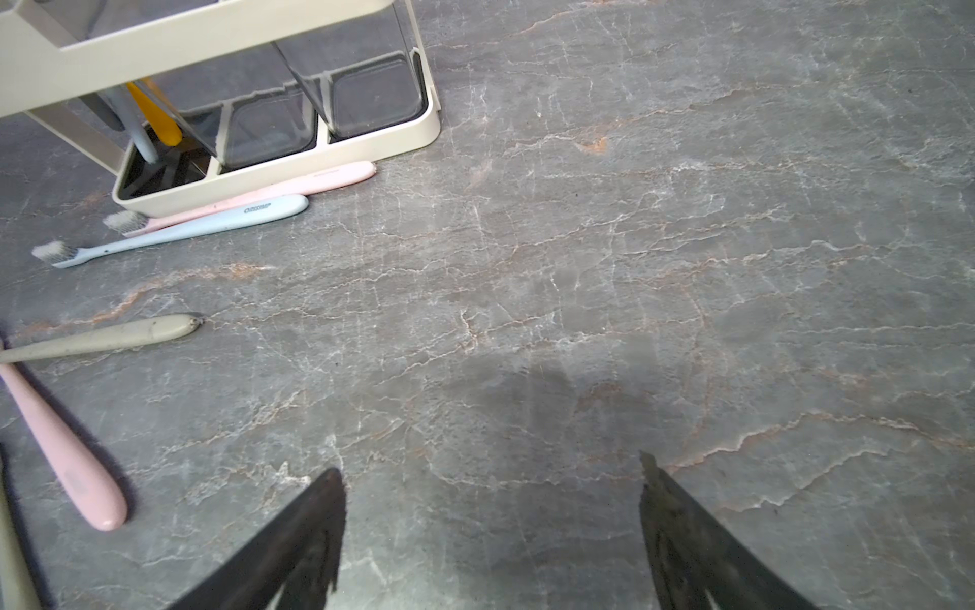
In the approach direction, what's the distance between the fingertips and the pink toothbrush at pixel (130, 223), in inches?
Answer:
6.5 in.
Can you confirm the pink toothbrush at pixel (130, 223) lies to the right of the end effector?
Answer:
No.
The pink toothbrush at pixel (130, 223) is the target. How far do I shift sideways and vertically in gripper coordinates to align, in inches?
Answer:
Left 9.8 in / up 1.0 in.
